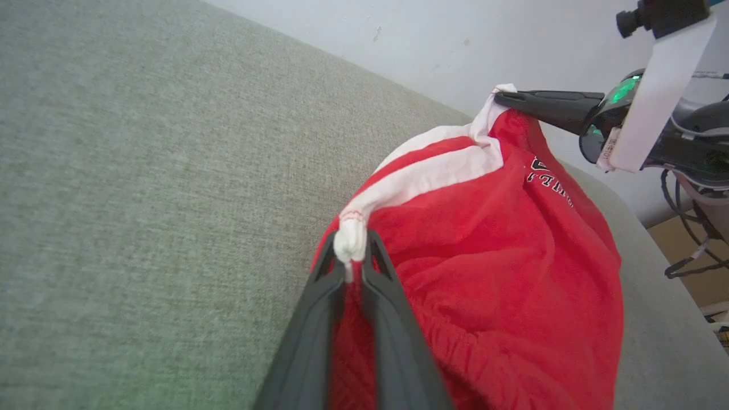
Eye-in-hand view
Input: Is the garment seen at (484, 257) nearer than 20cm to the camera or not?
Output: yes
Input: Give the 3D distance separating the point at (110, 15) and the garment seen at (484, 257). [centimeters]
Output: 25.5cm
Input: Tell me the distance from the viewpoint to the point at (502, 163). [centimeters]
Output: 22.7cm
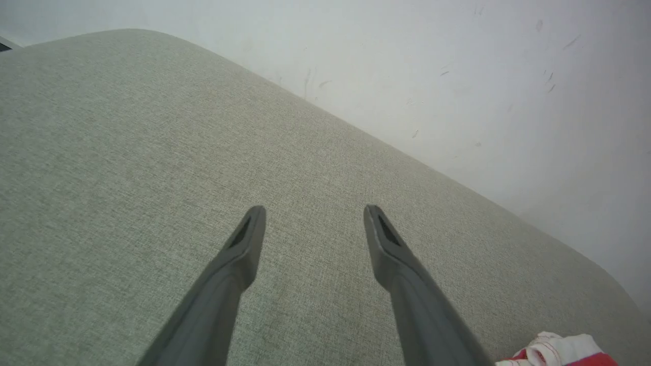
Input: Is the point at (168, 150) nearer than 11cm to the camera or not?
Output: no
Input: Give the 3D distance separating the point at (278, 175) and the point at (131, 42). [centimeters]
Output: 30.3cm
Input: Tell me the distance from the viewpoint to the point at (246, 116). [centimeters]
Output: 29.9cm
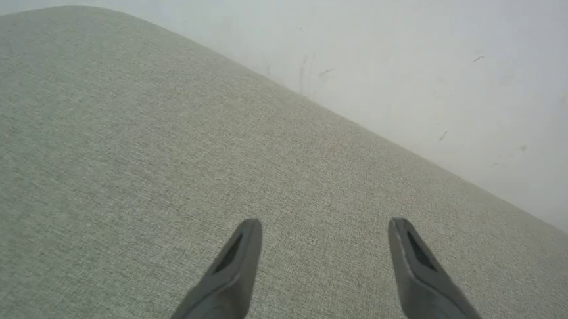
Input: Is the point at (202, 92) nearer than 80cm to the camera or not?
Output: yes
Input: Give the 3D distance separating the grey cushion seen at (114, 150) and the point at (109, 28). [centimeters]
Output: 22.6cm
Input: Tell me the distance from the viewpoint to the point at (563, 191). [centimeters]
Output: 48.7cm
